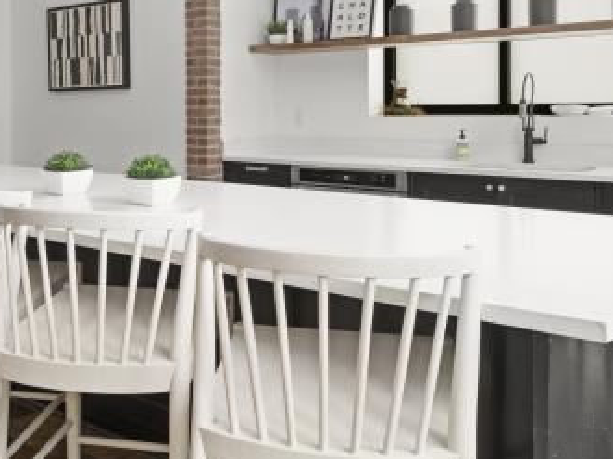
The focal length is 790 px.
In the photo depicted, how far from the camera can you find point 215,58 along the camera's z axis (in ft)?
15.5

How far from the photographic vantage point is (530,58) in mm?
4585

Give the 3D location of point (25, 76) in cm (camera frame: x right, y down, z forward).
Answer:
(-210, -113, 565)

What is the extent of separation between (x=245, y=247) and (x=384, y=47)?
3855 millimetres

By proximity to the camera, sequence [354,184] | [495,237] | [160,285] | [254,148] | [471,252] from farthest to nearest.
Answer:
[254,148] → [354,184] → [495,237] → [160,285] → [471,252]

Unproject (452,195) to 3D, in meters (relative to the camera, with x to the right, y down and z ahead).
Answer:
(0.71, -0.18, 4.00)

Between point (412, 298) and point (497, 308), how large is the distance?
0.16 metres

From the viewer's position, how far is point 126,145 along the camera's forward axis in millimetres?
5103

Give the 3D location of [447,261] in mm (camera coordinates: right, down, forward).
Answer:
(194, 43, 1151)

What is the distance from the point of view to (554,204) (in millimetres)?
3761

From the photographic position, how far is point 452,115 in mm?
4777

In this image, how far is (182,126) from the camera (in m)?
4.82

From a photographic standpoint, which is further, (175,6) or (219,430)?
(175,6)

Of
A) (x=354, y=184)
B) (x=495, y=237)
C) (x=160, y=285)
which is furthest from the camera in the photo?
(x=354, y=184)

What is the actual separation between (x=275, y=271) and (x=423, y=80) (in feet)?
13.2

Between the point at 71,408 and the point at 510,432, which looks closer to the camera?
the point at 510,432

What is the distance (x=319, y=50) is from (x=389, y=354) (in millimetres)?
3553

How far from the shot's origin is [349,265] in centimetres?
114

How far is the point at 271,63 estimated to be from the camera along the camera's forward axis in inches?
208

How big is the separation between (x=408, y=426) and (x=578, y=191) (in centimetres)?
261

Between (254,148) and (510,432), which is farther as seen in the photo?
(254,148)

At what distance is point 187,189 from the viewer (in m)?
2.74

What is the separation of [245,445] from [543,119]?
360cm
